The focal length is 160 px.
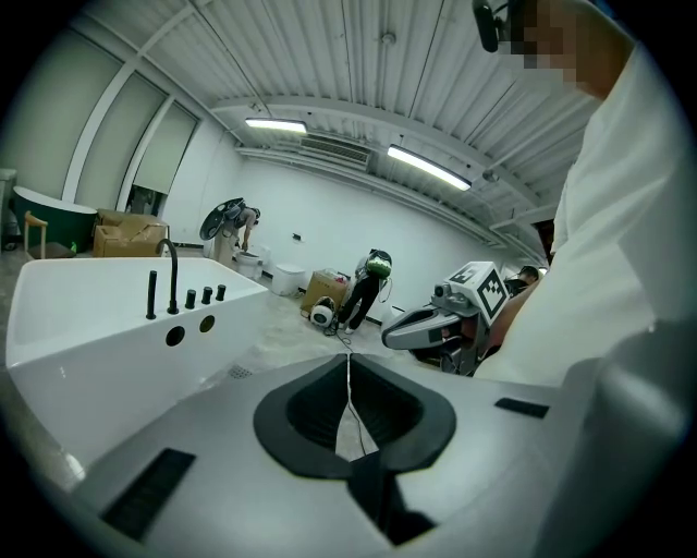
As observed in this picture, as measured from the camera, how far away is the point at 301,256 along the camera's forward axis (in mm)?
3242

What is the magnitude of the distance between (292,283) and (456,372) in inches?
114.50

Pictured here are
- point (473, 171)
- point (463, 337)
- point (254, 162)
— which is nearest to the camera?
point (463, 337)

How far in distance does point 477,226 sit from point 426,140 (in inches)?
77.44

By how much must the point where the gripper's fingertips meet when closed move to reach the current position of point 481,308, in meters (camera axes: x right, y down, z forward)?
(0.164, -0.011, 0.064)

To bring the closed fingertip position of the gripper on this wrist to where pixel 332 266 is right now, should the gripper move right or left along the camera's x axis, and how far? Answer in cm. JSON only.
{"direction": "left", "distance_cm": 29.7}

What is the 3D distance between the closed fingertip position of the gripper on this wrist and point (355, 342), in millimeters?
2228

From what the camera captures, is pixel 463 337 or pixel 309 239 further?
pixel 309 239

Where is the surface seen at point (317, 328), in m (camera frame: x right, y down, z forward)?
(-0.407, 0.714, 2.155)

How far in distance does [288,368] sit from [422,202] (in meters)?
3.219

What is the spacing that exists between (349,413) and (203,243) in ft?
13.358

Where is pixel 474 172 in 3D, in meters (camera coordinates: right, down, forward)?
(1.781, -1.454, 1.748)

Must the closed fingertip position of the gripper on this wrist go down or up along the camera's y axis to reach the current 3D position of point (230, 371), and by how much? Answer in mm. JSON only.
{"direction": "down", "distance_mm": 612}

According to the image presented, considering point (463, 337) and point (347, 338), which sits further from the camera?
point (347, 338)

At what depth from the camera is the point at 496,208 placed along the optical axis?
2040 millimetres

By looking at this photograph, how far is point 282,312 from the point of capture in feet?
7.192

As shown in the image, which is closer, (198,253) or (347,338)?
(347,338)

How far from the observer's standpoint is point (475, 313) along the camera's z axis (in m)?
0.175

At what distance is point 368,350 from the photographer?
206.2 centimetres

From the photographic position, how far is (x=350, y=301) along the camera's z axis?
2356mm

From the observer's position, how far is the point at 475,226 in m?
2.558

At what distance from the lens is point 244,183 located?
323.2 centimetres

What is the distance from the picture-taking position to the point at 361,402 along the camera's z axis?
0.091 m

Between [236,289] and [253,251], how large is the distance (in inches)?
89.67

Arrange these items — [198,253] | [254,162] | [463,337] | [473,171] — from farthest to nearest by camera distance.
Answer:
[254,162] > [198,253] > [473,171] > [463,337]

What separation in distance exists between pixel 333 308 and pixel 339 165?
250.8 cm

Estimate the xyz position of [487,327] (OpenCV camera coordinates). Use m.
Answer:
(0.187, 0.069, 0.176)
